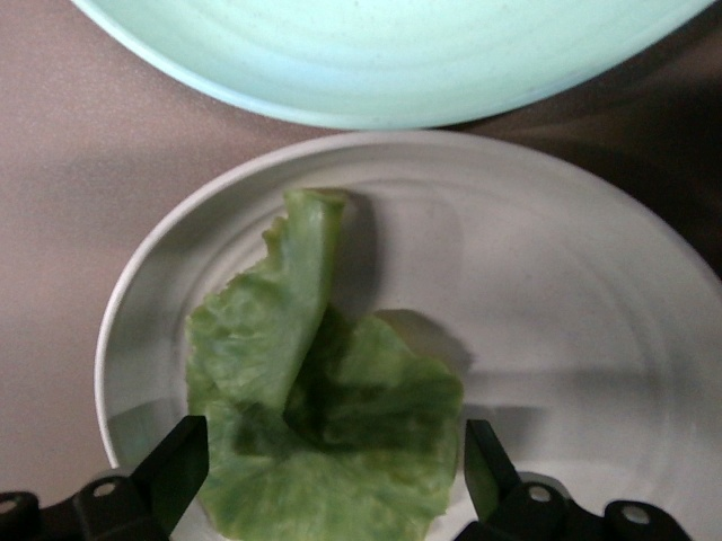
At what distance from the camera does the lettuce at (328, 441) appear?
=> It's about 14.6 cm away.
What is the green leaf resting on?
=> Plate
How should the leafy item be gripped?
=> Gently, without crushing it
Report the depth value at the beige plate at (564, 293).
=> Its depth is about 12.5 cm.
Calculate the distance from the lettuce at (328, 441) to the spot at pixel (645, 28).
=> It's about 13.8 cm.
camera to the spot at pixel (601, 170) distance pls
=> About 11.7 cm.
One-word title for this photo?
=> Lettuce
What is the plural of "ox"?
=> Oxen
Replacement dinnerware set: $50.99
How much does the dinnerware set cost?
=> $50.99
